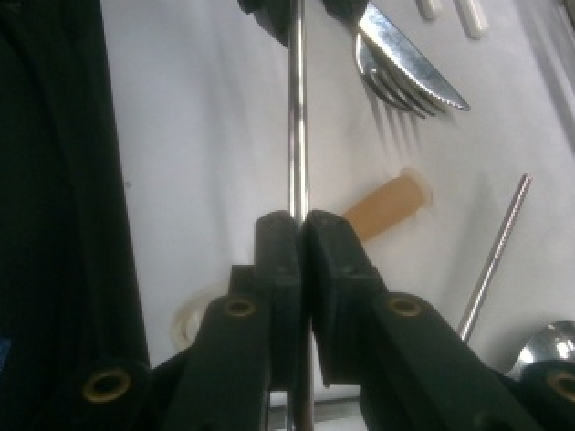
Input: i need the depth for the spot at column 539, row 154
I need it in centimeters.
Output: 20.4 centimeters.
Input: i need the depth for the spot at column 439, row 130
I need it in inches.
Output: 8.0 inches.
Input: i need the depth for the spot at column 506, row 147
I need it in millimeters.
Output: 204 millimeters.
